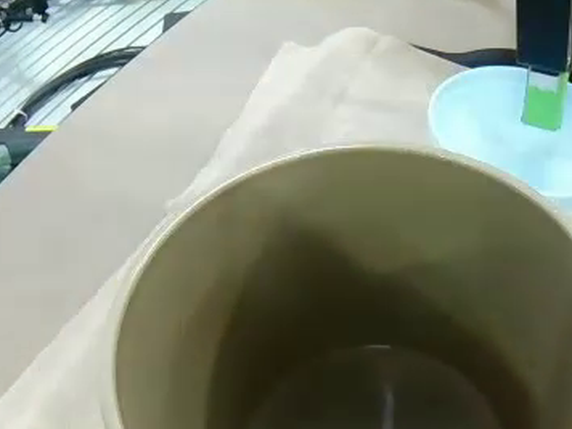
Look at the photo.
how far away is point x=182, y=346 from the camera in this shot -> 12.4 centimetres from the camera.
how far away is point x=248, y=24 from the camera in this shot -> 49.8 centimetres from the camera.
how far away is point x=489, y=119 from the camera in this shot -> 31.6 centimetres from the camera.
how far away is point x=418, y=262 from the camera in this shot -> 13.9 centimetres from the camera.
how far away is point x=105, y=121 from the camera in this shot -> 41.2 centimetres from the camera.
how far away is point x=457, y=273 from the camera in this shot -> 13.5 centimetres from the camera.
